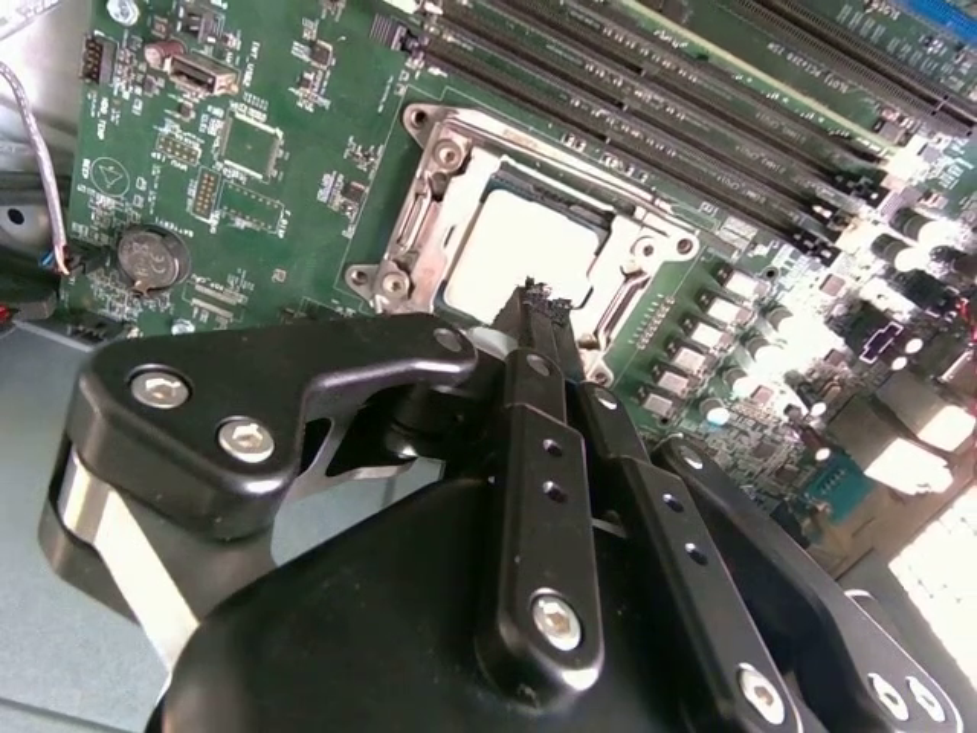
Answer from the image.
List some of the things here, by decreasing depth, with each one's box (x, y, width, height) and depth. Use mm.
1. green motherboard: [64, 0, 913, 521], 191 mm
2. thin white wire: [0, 61, 70, 215], 168 mm

